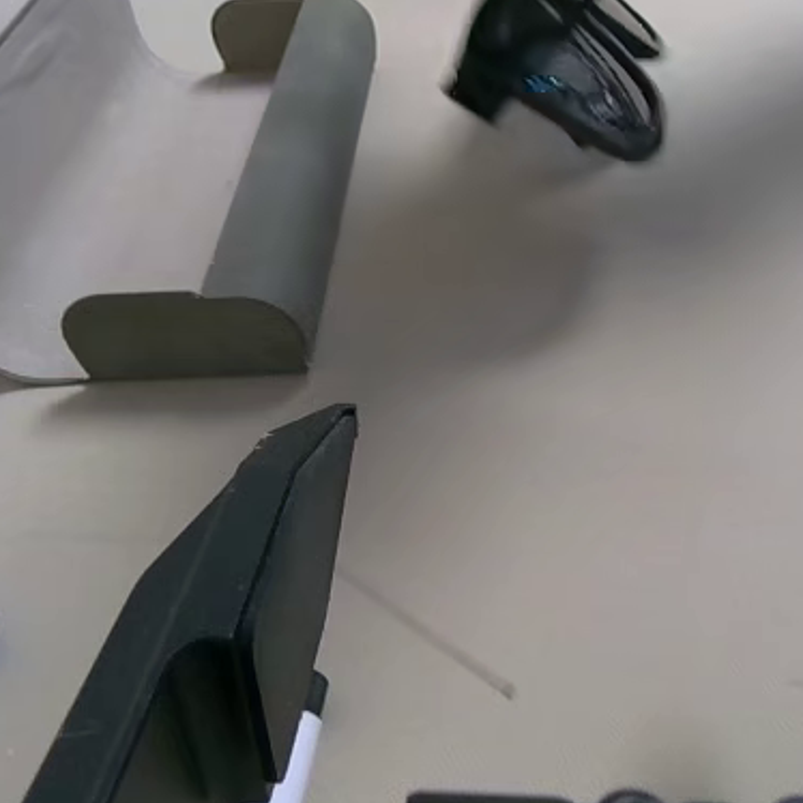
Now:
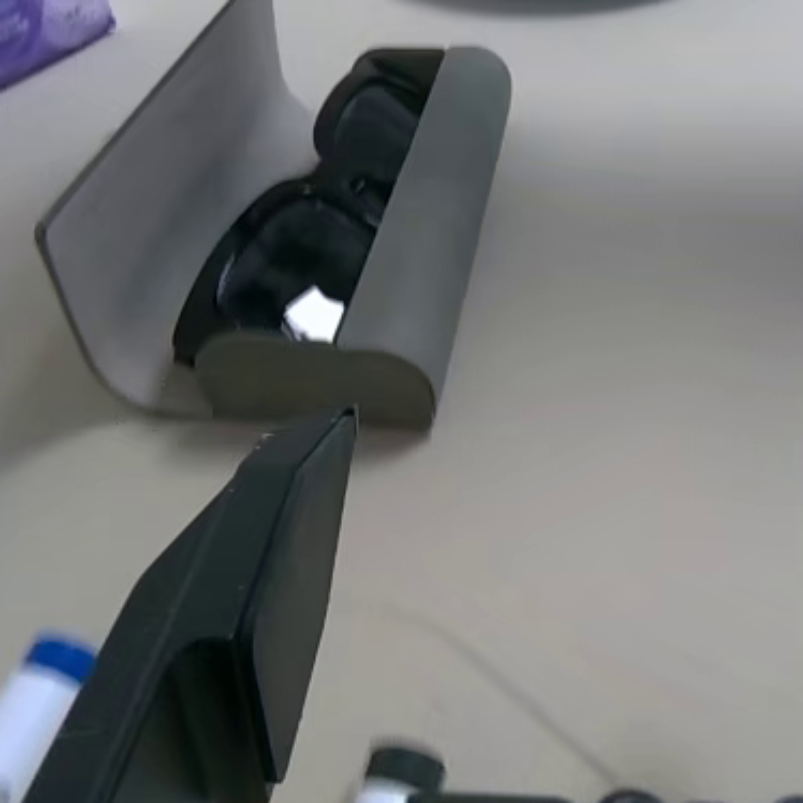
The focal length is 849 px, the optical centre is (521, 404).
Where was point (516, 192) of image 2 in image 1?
[383, 136]
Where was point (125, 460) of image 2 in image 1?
[2, 429]
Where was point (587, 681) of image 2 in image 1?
[462, 590]
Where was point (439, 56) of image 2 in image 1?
[296, 5]
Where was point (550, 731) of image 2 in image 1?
[429, 638]
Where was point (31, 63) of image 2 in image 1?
out of view
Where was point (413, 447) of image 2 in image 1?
[292, 392]
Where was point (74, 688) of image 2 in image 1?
out of view
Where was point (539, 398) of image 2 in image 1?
[411, 333]
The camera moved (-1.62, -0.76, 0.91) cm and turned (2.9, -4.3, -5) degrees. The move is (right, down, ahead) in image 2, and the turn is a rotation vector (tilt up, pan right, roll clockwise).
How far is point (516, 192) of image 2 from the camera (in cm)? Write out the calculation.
In image 1: (383, 136)
Lens distortion: small
With the camera's turn undone = (383, 136) rotated by (-2.9, 4.3, 5) degrees = (471, 177)
Disparity in x = 471 - 516 = -45 px
Pixels from centre = 471 - 521 = -50 px
Depth = (focal length * move right - pixels from centre * move ahead) / disparity = (849 * (-1.62) - (-50) * 0.91) / (-45) = (-1375.38 - (-45.5)) / (-45) = -1329.88 / (-45) = 29.6 cm
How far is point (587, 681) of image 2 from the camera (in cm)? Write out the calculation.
In image 1: (462, 590)
Lens distortion: small
With the camera's turn undone = (462, 590) rotated by (-2.9, 4.3, 5) degrees = (507, 632)
Disparity in x = 507 - 587 = -80 px
Pixels from centre = 507 - 521 = -14 px
Depth = (focal length * move right - pixels from centre * move ahead) / disparity = (849 * (-1.62) - (-14) * 0.91) / (-80) = (-1375.38 - (-12.74)) / (-80) = -1362.64 / (-80) = 17.0 cm
